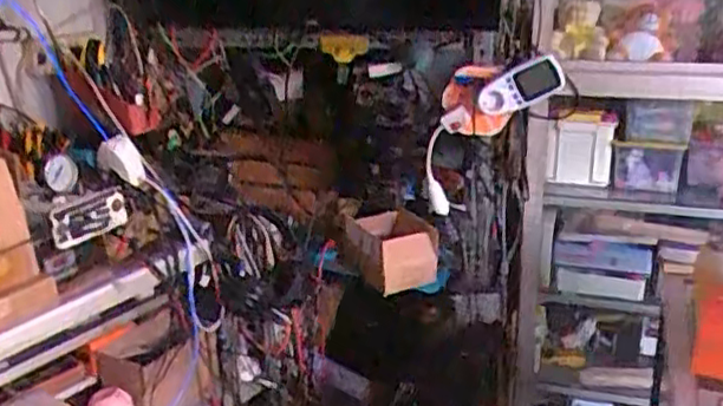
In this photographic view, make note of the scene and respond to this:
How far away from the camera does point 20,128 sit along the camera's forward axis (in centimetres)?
149.8

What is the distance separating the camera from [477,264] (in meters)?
1.61

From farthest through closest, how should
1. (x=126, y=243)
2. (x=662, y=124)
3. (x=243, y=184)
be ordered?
(x=243, y=184)
(x=662, y=124)
(x=126, y=243)

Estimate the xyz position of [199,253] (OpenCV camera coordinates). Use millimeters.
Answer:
(-304, 94, 1420)

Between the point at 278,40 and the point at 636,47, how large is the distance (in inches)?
28.37

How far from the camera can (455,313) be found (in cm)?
176.5

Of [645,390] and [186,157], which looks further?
[645,390]

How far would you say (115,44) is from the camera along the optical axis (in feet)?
5.40

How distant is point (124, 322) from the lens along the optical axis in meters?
1.48

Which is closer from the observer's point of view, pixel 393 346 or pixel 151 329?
pixel 151 329

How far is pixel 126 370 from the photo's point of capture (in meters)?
1.44

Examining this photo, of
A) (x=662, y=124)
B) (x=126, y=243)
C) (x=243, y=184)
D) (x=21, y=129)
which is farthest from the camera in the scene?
(x=243, y=184)

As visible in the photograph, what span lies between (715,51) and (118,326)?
55.50 inches

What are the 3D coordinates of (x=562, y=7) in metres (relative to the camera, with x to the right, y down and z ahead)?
(0.439, -0.426, 1.650)

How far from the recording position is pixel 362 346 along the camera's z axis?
6.059 feet

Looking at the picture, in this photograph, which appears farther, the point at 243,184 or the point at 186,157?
the point at 243,184

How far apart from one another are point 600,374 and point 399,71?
0.92m

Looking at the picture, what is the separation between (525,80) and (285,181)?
67.2 centimetres

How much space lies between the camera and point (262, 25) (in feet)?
5.22

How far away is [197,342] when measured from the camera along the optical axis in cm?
143.1

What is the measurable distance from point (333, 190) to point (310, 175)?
0.07 m

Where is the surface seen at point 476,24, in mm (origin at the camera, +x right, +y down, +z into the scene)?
(240, -373, 1581)

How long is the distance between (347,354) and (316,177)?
1.432ft
